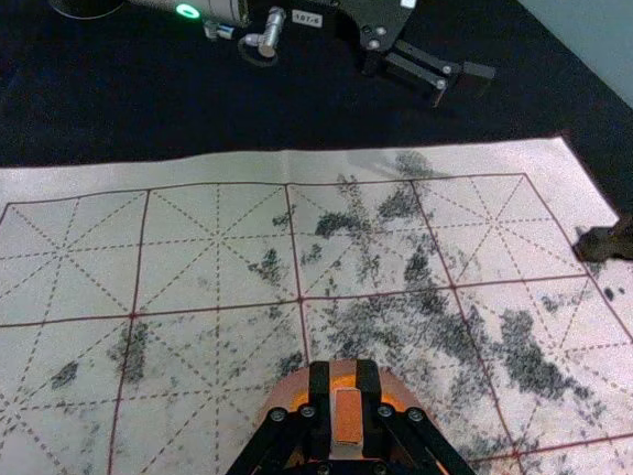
Check whether the spot at (31, 336) lies at a greater depth than the spot at (523, 109).
A) No
B) Yes
A
camera-to-spot at (445, 35) minus camera-to-spot at (490, 256)?
A) 19.5 cm
B) 8.9 cm
C) 4.1 cm
A
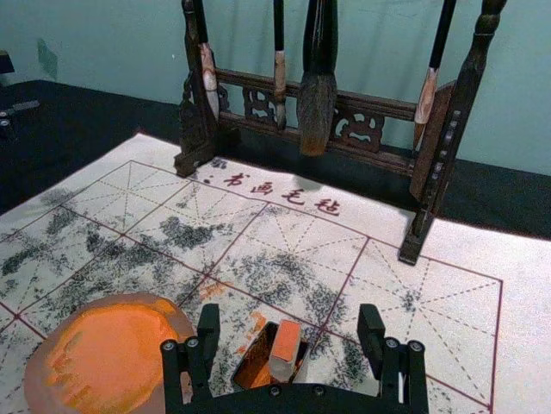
Check whether the spot at (171, 108) lies at a greater depth than the orange-ended block at pixel (285, 341).
A) No
B) Yes
B
camera-to-spot at (164, 269) minus camera-to-small dark box at pixel (249, 369)?
A) 3.0 cm
B) 1.7 cm
C) 5.3 cm
D) 9.5 cm
D
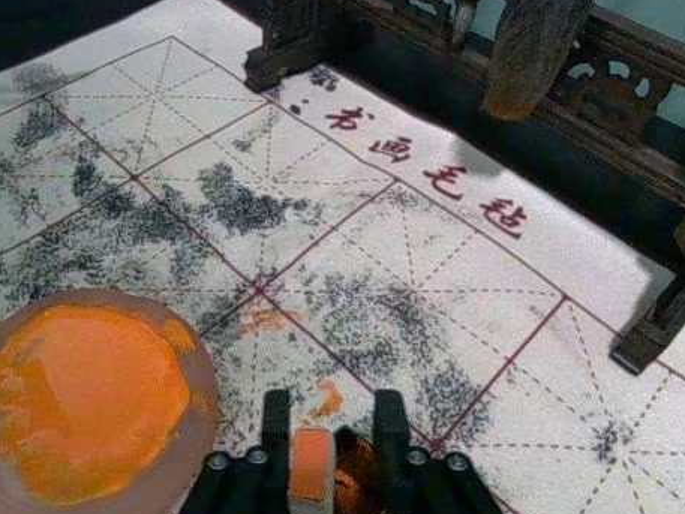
Check whether the block at pixel (312, 468) lies at a greater depth than the spot at (5, 337).
A) Yes
B) No
B
camera-to-spot at (526, 274) minus camera-to-spot at (258, 414)?
A) 7.7 cm
B) 5.0 cm
B
